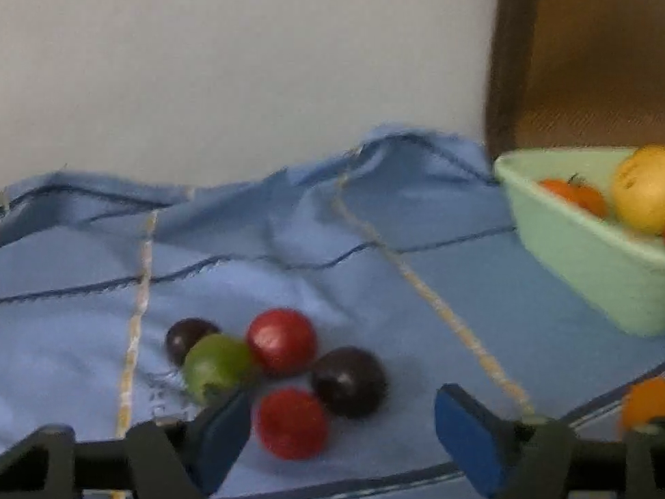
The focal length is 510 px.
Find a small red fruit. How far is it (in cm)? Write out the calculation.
Location: (282, 340)
Edge pixels: (266, 311), (301, 371)
Span in the image = √((301 - 266)² + (371 - 311)²) = 69 px
Actual span ≈ 2.8 cm
Depth = focal length × actual span / span in the image = 510 × 2.8 / 69 = 20.7 cm
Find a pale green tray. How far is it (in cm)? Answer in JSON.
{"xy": [654, 290], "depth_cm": 20.3}
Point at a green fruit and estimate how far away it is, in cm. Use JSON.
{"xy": [218, 364], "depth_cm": 18.2}
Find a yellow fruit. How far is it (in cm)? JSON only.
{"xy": [654, 179], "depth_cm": 29.2}
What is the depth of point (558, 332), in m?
0.229
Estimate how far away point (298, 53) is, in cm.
34.8
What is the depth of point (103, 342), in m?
0.225
